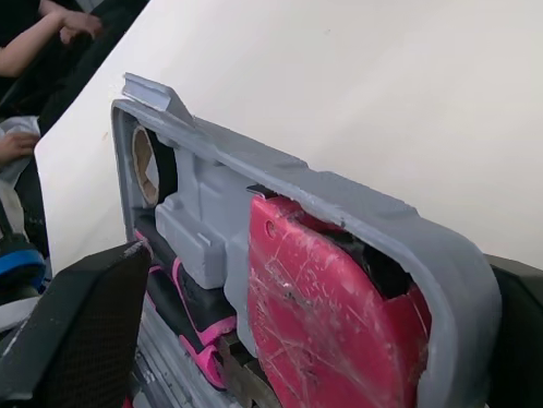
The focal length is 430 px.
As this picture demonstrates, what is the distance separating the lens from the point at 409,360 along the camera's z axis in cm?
6.7

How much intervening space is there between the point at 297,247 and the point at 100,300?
0.038 meters

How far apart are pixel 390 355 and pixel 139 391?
17.5cm

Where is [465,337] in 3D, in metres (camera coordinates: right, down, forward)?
(0.029, 0.020, 0.064)

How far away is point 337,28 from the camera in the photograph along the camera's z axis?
0.954 ft

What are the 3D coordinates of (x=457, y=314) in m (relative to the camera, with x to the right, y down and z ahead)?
(0.028, 0.017, 0.063)

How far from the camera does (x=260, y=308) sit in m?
0.109

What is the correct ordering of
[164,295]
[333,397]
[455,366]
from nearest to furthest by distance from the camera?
[455,366], [333,397], [164,295]

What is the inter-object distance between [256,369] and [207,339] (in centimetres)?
3.0

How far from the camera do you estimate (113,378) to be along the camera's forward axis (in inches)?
2.90

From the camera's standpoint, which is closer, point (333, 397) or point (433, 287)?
point (433, 287)

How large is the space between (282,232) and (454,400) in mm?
44

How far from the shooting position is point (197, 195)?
0.524 ft

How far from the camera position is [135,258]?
0.090 m

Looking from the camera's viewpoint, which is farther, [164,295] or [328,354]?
[164,295]

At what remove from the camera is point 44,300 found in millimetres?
65

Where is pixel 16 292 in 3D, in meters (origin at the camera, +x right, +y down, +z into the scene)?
(-0.134, 0.047, 0.219)

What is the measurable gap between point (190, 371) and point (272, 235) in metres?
0.109

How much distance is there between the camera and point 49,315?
0.205ft

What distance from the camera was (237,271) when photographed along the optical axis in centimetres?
14.2

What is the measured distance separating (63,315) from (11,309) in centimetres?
17.7

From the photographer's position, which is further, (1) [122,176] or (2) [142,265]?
(1) [122,176]

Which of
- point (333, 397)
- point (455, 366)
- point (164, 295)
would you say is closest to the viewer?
point (455, 366)
